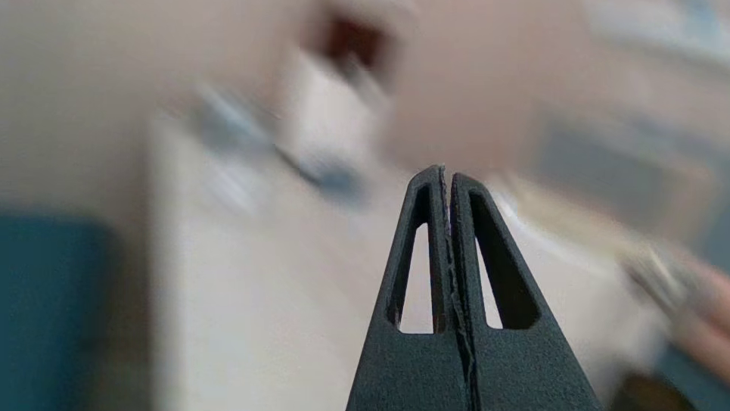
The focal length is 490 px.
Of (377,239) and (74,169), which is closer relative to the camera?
(377,239)

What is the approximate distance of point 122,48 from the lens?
3.881 ft

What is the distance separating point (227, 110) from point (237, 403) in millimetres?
930

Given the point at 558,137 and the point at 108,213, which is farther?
the point at 108,213

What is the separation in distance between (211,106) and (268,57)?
0.193 m

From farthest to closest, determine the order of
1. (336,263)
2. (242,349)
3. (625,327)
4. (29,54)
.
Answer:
1. (29,54)
2. (336,263)
3. (242,349)
4. (625,327)

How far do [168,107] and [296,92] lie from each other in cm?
32.6

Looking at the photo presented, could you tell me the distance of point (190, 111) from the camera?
1304mm

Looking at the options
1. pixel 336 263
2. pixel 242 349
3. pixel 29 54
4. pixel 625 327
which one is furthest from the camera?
pixel 29 54

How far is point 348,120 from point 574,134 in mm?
736

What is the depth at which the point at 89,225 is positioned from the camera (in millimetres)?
1330

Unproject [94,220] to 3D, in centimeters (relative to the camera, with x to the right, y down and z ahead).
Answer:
(-70.2, 3.9, 134.9)

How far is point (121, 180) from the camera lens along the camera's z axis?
1.327 m

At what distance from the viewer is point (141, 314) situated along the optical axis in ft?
5.002

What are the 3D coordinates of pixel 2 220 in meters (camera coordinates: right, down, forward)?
(-0.856, 0.036, 1.237)

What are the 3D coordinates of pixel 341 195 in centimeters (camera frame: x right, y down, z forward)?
(-4.9, -2.3, 113.2)

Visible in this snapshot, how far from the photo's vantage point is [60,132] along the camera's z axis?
4.008 ft

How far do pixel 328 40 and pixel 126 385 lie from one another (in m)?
1.146

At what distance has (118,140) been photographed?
1276 millimetres

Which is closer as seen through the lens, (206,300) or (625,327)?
(625,327)

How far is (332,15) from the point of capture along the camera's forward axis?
3.992 feet

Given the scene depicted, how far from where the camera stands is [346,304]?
2.381ft

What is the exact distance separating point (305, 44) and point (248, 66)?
0.529 ft
